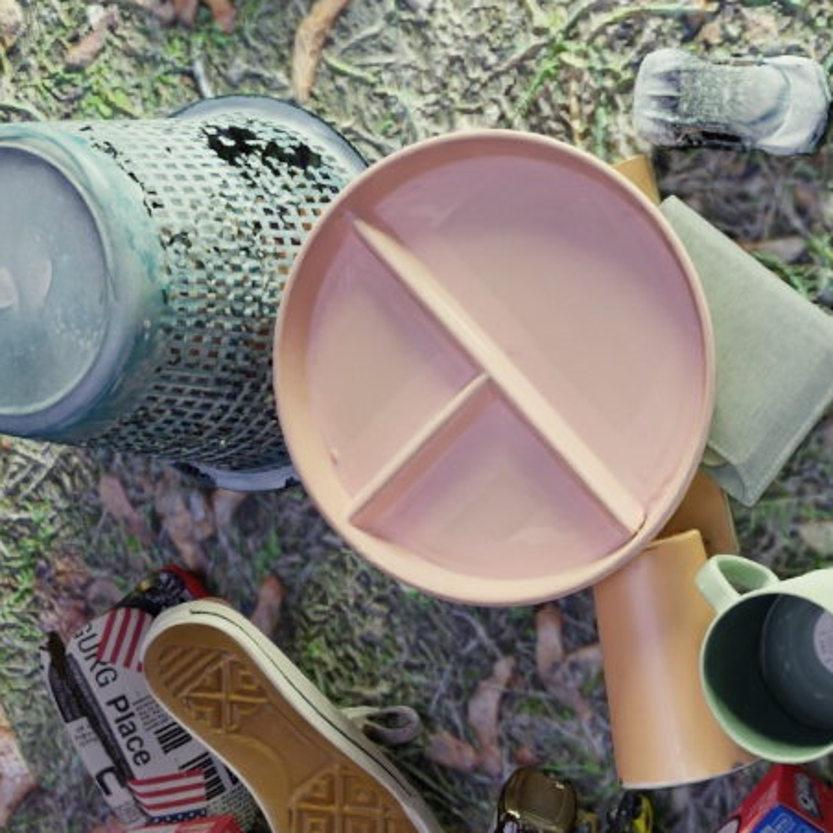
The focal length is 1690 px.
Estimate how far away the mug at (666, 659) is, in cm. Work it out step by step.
Edge pixels: (643, 549), (696, 783)
Actual span: about 12.4 cm
Span in pixels = sqrt((696 - 643)^2 + (783 - 549)^2) = 240 px
Depth = focal length * actual span / span in pixels = 1690 * 12.4 / 240 = 87.3 cm
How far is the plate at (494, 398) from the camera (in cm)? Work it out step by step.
Edge pixels: (494, 131), (494, 605)
Actual span: about 23.3 cm
Span in pixels = 605 - 131 = 474 px
Depth = focal length * actual span / span in pixels = 1690 * 23.3 / 474 = 83.1 cm
